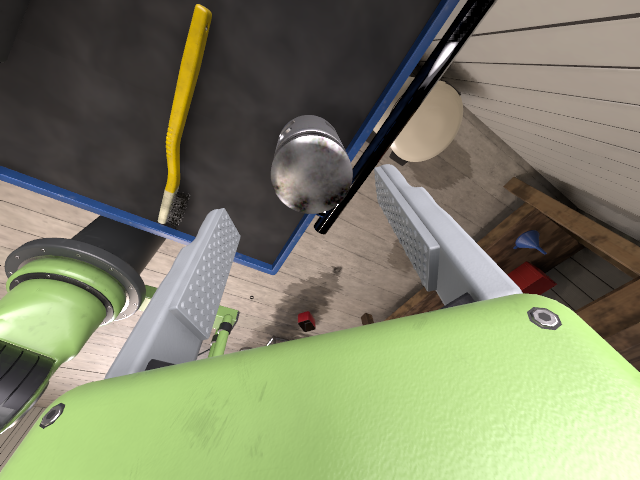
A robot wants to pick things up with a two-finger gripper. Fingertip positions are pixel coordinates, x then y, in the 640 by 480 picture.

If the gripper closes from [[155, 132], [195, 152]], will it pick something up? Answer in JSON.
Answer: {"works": true}

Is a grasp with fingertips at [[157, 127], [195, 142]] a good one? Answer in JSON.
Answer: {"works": true}

